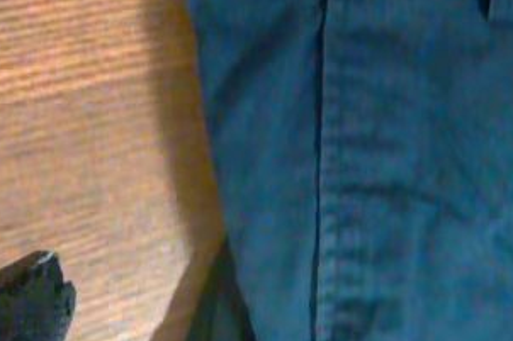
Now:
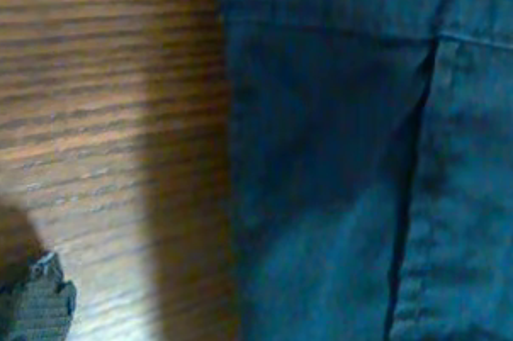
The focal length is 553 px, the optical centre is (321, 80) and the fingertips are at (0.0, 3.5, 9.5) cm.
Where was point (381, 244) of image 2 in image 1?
[305, 123]
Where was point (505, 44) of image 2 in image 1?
out of view
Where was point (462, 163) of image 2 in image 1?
[363, 65]
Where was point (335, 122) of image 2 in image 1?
[263, 43]
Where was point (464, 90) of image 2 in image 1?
[357, 15]
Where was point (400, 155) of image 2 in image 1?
[311, 62]
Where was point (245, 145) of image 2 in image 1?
[205, 66]
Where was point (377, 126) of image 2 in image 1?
[293, 45]
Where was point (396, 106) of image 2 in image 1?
[304, 30]
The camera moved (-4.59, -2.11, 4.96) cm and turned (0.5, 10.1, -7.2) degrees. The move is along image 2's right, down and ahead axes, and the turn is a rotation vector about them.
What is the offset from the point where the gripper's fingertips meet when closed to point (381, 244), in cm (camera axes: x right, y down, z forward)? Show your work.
Match in image 1: (305, 123)
Lens distortion: small
Corrected for the turn = (305, 123) rotated by (-0.5, -10.1, 7.2) degrees = (200, 120)
Parallax in x = 200 - 381 = -181 px
Pixels from centre = 200 - 321 = -121 px
Depth = (focal length * move right - pixels from centre * move ahead) / parallax = (553 * (-4.59) - (-121) * 4.96) / (-181) = (-2538.27 - (-600.16)) / (-181) = -1938.11 / (-181) = 10.7 cm
Right of the camera = (x - centre x) * depth / focal length = (381 - 321) * 10.7 / 553 = 1.2 cm
Down from the camera = (y - centre y) * depth / focal length = (244 - 80) * 10.7 / 553 = 3.2 cm
Offset = (right, down, depth) - fingertips = (1.2, 3.2, 10.7) - (0.0, 3.5, 9.5) = (1.2, -0.3, 1.2) cm
Is that point where the fingertips would close? maybe
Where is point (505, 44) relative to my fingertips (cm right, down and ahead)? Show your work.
Match in image 1: out of view, so can't triangulate
Estimated depth ≈ 12.6 cm
Right of the camera = (x - centre x) * depth / focal length = (505 - 321) * 12.6 / 553 = 4.2 cm
Down from the camera = (y - centre y) * depth / focal length = (44 - 80) * 12.6 / 553 = -0.8 cm
Offset = (right, down, depth) - fingertips = (4.2, -0.8, 12.6) - (0.0, 3.5, 9.5) = (4.2, -4.3, 3.1) cm
Is that point where the fingertips would close? no
